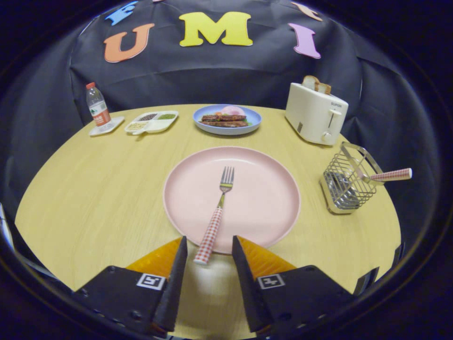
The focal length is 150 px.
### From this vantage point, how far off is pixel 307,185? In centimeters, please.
About 26.2 cm.

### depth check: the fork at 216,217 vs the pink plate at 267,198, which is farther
The pink plate.

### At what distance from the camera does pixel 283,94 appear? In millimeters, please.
About 661 mm.

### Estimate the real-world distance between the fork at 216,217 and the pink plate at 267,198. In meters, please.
About 0.094 m.

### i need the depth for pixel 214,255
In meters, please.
About 0.156 m.

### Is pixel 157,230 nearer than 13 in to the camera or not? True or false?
True.

